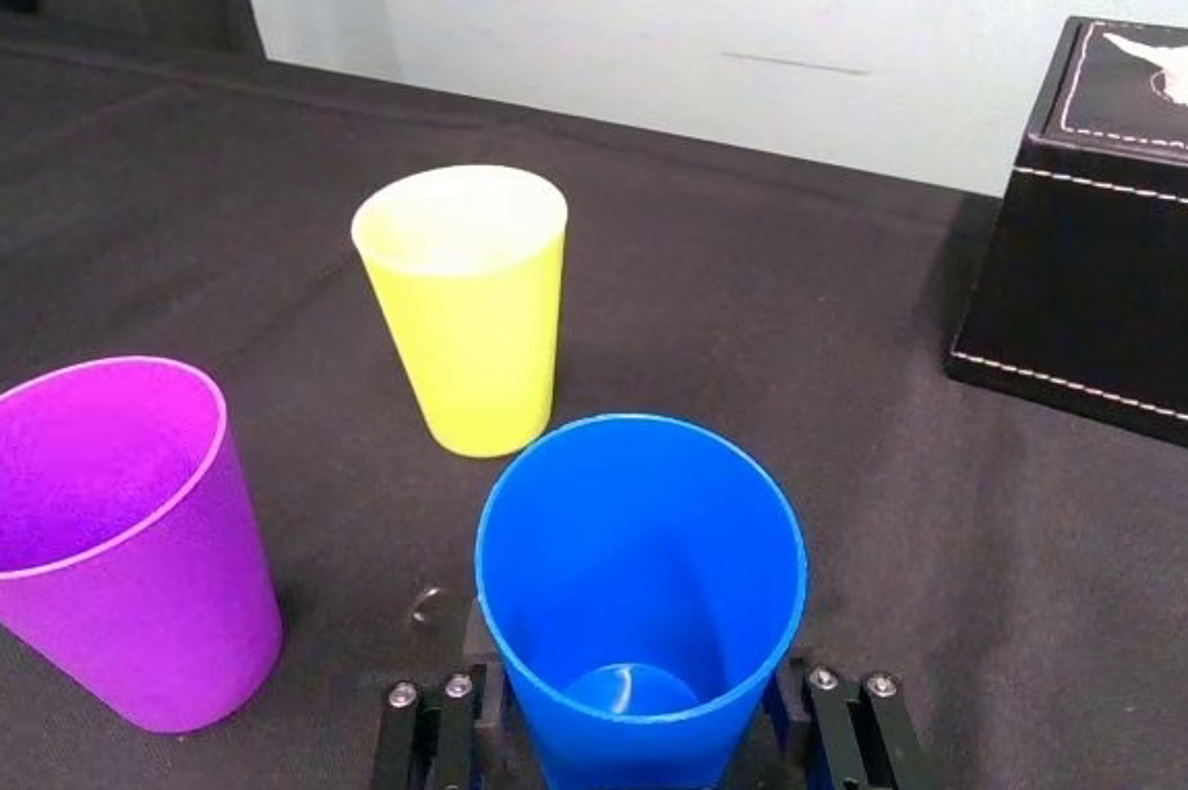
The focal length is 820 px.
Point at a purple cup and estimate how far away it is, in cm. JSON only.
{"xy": [83, 507], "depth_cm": 20.7}
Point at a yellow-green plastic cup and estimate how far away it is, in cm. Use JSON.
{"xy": [460, 245], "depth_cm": 27.4}
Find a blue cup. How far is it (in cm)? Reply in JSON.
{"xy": [644, 563], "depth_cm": 18.3}
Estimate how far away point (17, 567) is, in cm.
18.9
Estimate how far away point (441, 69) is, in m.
0.861
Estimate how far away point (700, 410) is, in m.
0.294
